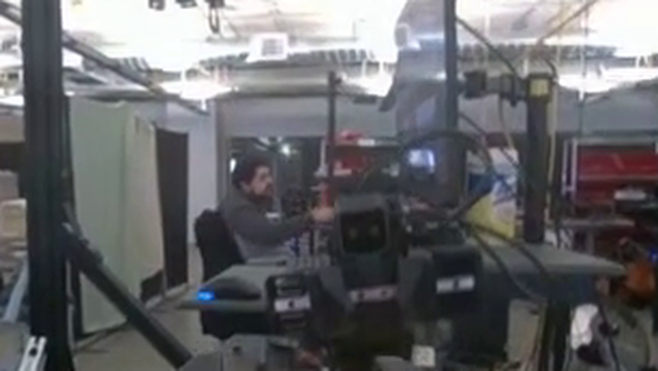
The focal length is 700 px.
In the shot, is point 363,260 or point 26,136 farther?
point 26,136

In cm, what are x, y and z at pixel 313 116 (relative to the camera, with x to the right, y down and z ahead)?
(-13.4, -50.3, 531.9)

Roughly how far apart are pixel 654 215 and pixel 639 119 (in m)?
0.70

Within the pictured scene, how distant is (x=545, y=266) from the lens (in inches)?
49.74

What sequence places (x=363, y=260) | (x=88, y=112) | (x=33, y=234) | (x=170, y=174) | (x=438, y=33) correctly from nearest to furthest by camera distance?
1. (x=363, y=260)
2. (x=33, y=234)
3. (x=438, y=33)
4. (x=88, y=112)
5. (x=170, y=174)

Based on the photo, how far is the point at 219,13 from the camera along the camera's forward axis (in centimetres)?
509.1

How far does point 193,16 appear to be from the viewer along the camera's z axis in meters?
5.14

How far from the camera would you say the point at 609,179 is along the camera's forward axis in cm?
530.0

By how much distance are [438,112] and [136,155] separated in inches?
172.15

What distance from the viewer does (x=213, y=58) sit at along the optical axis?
528.7 centimetres

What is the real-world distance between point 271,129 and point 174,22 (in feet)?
3.48

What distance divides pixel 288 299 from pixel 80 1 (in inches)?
192.61

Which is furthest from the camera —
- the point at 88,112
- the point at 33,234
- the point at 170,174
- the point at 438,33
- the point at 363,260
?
the point at 170,174

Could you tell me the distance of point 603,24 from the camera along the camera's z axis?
5235 mm

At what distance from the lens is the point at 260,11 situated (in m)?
5.15

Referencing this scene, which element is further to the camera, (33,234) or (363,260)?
(33,234)

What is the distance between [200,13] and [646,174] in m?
3.37

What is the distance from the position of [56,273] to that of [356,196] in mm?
365

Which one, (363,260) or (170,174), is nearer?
(363,260)

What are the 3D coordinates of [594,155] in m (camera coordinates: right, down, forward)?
(1.872, -0.196, 5.319)

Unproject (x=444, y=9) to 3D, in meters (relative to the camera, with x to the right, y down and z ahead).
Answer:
(0.181, -0.282, 1.204)

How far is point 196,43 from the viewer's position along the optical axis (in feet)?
17.19

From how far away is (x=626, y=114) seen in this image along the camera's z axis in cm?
539.7
